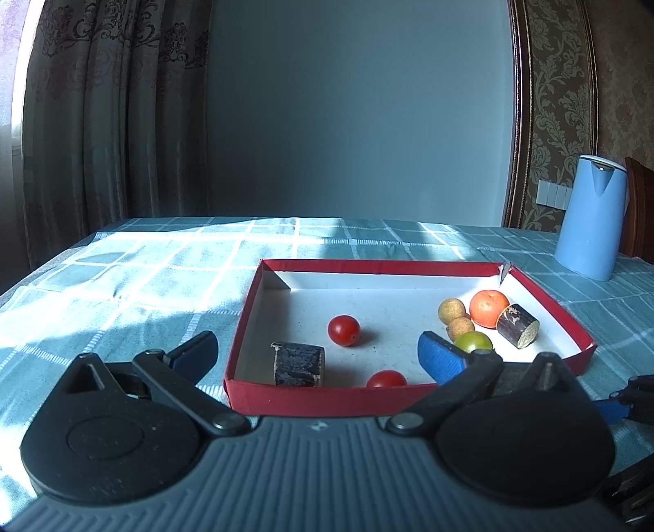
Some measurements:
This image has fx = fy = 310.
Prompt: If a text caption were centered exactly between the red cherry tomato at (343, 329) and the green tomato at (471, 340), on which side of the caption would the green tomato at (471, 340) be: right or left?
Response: right

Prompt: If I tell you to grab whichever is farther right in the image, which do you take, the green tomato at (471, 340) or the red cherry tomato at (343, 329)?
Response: the green tomato

